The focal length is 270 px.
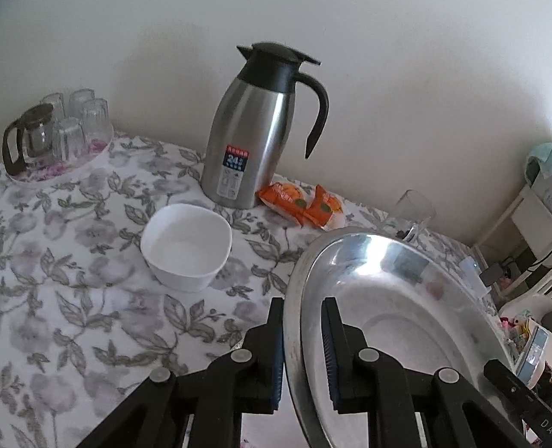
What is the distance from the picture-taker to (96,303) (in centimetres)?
26.2

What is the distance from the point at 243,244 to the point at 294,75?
0.865ft

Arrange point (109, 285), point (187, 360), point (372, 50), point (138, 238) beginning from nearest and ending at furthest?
point (187, 360) → point (109, 285) → point (138, 238) → point (372, 50)

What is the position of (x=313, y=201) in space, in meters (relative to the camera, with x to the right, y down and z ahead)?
(0.069, -0.043, 0.487)

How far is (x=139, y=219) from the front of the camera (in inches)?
14.70

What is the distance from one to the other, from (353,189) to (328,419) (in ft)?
1.866

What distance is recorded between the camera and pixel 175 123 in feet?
1.726

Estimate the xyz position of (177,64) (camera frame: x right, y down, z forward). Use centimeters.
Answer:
(-20.8, -32.6, 44.1)

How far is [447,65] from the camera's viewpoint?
390mm

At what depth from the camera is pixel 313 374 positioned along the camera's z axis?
4.60 inches

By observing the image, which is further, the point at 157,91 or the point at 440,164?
the point at 440,164

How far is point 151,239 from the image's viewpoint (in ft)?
1.016

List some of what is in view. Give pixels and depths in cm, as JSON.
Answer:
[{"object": "steel plate", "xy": [392, 311], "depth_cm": 16.7}, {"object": "white square bowl", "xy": [185, 246], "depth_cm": 36.7}, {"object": "steel flask", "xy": [255, 132], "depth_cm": 36.6}]

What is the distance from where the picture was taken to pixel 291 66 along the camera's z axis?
32.0 centimetres

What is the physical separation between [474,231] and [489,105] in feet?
1.393

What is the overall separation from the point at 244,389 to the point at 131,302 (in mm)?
277

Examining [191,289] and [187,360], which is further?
[191,289]

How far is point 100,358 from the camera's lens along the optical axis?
221 millimetres
